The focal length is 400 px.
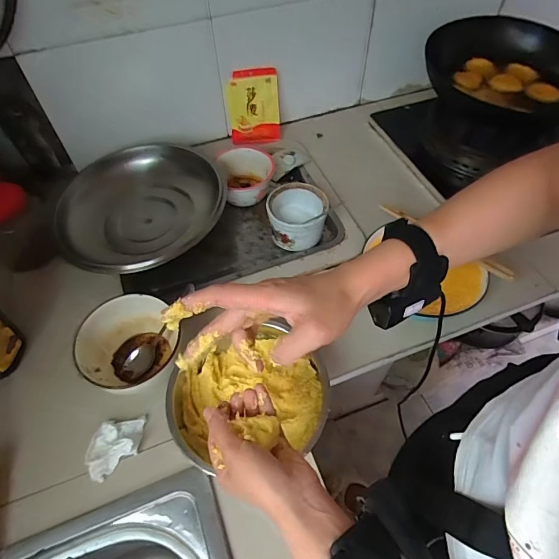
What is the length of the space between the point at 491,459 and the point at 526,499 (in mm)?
82

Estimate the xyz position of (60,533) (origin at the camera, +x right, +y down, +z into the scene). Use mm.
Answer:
(-254, 295, 462)

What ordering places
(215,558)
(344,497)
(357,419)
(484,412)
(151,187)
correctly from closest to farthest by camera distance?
1. (484,412)
2. (215,558)
3. (151,187)
4. (344,497)
5. (357,419)

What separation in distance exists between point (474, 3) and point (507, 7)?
0.120 m

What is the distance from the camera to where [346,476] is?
1150 millimetres

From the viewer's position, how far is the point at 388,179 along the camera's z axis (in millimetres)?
842

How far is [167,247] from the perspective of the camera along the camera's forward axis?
68.7 cm

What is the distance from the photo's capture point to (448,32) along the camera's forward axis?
824 millimetres

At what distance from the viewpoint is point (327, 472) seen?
1153mm

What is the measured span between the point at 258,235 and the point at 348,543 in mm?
535

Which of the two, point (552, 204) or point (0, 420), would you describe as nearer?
point (552, 204)

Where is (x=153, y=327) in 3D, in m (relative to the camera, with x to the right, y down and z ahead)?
(-0.192, 0.072, 0.603)

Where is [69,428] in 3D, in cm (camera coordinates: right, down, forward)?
(-28.5, 20.2, 53.7)

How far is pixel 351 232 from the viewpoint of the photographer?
2.361 feet

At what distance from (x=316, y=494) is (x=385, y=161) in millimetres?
733

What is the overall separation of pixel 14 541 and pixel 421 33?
116.9 centimetres

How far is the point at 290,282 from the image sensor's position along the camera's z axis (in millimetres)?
313

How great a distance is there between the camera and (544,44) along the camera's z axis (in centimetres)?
80.5

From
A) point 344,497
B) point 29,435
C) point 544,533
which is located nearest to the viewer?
point 544,533

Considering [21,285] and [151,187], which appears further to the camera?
[151,187]

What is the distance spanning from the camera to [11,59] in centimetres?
65.8

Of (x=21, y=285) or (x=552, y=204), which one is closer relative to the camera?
(x=552, y=204)

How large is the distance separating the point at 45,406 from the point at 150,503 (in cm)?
21.3
